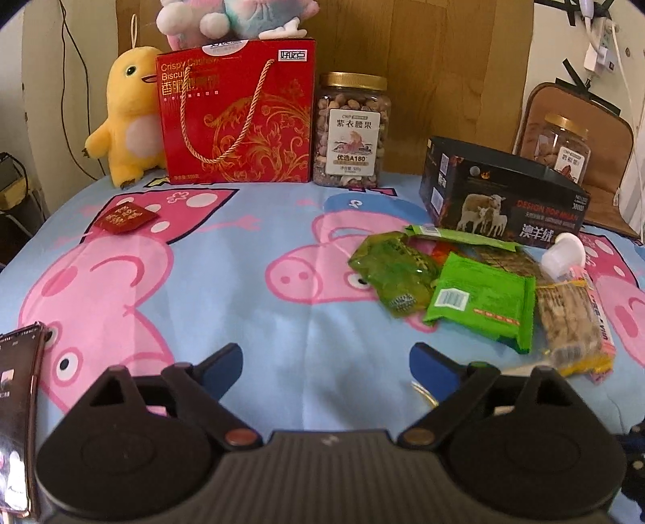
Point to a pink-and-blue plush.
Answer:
(234, 17)

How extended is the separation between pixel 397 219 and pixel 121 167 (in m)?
0.402

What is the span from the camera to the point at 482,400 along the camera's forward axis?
0.068 meters

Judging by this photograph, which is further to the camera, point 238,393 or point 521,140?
point 521,140

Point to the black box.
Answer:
[500, 195]

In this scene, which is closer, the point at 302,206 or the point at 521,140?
the point at 302,206

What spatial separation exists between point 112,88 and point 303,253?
1.241 ft

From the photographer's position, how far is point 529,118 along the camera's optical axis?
407mm

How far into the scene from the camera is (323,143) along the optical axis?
34.9cm

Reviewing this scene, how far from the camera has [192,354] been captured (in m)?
0.167

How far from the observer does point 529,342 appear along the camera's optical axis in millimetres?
164

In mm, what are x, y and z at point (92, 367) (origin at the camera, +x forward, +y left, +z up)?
(147, 158, -60)

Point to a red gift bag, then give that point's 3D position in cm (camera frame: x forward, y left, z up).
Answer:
[238,117], at (32.3, 11.3, 19.7)

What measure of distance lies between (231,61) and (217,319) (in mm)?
297

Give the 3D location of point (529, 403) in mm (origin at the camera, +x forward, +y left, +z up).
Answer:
(60, -52, -33)

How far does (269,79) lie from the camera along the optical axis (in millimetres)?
294

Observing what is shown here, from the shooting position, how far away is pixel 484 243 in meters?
0.253

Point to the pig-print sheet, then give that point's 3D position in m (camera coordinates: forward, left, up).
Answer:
(241,290), at (0.213, 0.064, -0.010)

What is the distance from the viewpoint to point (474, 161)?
0.839ft

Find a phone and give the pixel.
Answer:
[17, 415]

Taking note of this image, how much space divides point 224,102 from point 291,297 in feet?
0.876

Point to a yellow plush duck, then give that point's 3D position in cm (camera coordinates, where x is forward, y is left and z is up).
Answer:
(128, 117), at (30.8, 28.3, 22.5)

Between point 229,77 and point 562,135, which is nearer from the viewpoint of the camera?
point 229,77
